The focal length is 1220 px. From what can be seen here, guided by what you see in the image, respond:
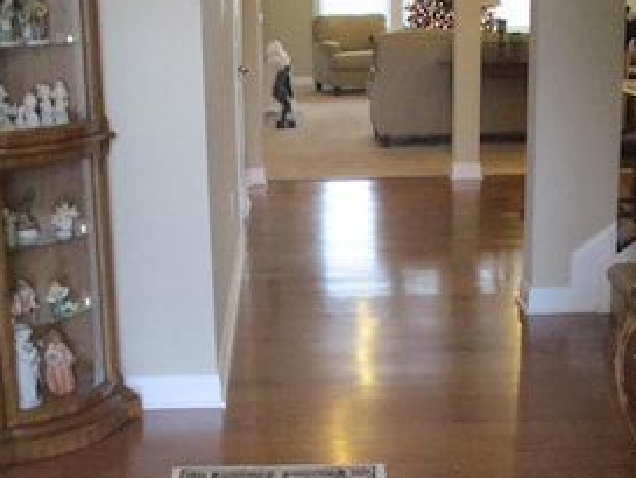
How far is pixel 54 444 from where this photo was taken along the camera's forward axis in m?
3.64

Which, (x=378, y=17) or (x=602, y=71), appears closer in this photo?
(x=602, y=71)

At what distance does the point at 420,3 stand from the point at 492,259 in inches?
344

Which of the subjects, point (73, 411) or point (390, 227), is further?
point (390, 227)

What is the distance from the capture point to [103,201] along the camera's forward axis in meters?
3.85

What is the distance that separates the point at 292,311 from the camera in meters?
5.23

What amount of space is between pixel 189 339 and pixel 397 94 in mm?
6492

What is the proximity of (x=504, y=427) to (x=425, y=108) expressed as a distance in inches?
265

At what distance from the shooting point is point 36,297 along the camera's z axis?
374 cm

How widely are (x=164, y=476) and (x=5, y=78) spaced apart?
126cm

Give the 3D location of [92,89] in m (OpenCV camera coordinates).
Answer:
(-0.69, -0.45, 3.76)

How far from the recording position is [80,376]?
391 cm

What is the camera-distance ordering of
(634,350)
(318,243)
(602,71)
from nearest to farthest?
(634,350), (602,71), (318,243)

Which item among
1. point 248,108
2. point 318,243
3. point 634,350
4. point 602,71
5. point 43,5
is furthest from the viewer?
point 248,108

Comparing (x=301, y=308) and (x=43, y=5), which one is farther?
(x=301, y=308)

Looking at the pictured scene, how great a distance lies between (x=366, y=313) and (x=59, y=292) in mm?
1705

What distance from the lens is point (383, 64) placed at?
1018 centimetres

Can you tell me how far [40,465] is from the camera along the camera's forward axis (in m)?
3.58

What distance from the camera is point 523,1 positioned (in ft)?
51.1

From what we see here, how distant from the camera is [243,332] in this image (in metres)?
4.94

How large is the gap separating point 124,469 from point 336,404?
2.69 feet

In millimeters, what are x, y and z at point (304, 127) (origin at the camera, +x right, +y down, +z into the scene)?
(-138, -1066, 11836)

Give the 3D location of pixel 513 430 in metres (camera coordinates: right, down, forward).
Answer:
(0.61, 0.60, 3.82)
